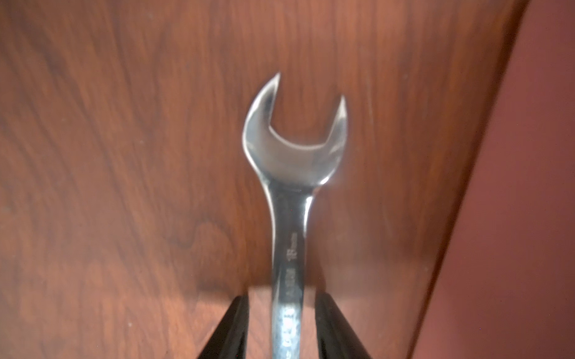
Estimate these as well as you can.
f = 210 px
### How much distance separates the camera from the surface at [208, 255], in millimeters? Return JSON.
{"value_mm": 93}

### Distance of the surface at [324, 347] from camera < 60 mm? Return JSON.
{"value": false}

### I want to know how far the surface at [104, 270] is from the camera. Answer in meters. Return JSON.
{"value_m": 0.096}

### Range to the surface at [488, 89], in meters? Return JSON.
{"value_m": 0.070}

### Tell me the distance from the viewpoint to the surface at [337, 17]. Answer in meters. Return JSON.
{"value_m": 0.064}

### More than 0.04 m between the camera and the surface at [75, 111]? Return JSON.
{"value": true}

